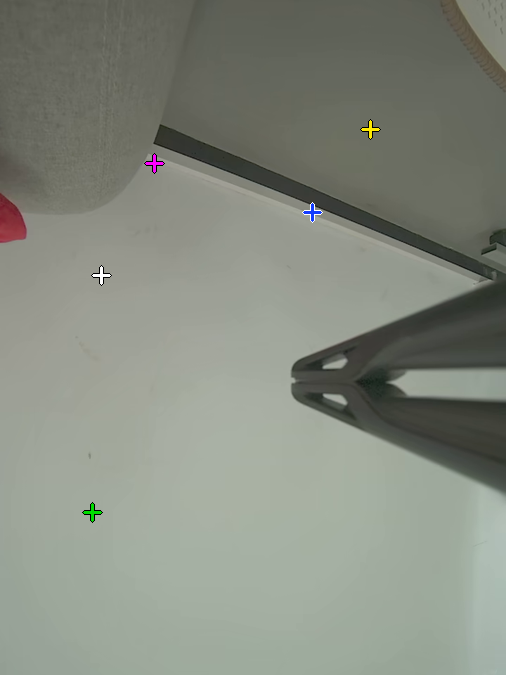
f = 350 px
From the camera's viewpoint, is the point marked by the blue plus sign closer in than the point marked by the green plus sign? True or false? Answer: False.
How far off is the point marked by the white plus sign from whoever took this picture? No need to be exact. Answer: About 0.59 m.
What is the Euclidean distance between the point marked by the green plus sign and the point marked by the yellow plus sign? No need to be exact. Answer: About 0.80 m.
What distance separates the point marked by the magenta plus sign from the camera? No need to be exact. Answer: About 0.66 m.
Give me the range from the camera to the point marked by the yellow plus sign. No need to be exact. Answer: About 0.63 m.
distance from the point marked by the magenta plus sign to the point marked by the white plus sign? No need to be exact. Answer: About 0.23 m.
